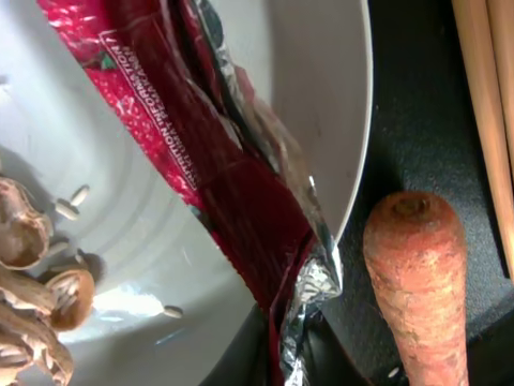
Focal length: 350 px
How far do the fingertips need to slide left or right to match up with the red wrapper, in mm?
23 mm to the left
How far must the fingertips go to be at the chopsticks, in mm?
86 mm
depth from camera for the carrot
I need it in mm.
94 mm
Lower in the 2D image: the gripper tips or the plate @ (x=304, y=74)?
the gripper tips
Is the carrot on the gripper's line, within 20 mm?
no
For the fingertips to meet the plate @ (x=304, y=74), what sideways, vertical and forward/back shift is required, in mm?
5 mm to the right / 61 mm up / 21 mm forward
